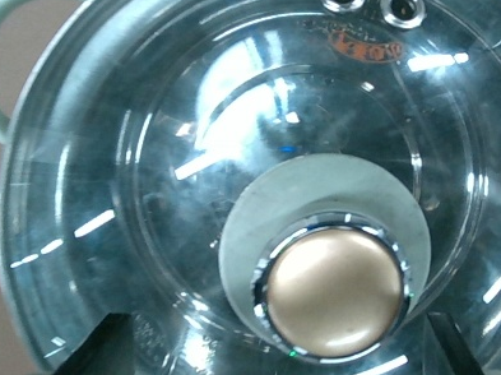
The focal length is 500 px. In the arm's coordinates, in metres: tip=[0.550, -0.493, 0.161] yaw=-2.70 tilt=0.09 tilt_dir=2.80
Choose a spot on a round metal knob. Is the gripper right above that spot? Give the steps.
Round metal knob: pixel (329, 291)
Spot straight below the gripper: (280, 323)
Gap right in the picture ~ 0.014 m
Gap up in the picture ~ 0.023 m
Picture right, in the arm's axes = (cos(yaw), sin(yaw)) = (cos(-2.70), sin(-2.70)) = (-0.904, -0.427)
Picture up, in the arm's axes = (-sin(yaw), cos(yaw)) = (0.427, -0.904)
Move = gap right * picture right + gap up * picture up = 0.014 * (-0.904, -0.427) + 0.023 * (0.427, -0.904) = (-0.003, -0.027) m
Target = tip + move = (0.550, -0.493) + (-0.003, -0.027) = (0.547, -0.520) m
Length of the move = sqrt((-0.003)**2 + (-0.027)**2) = 0.027 m
Lined up (within 0.02 m)? 0.027 >= 0.02, so no
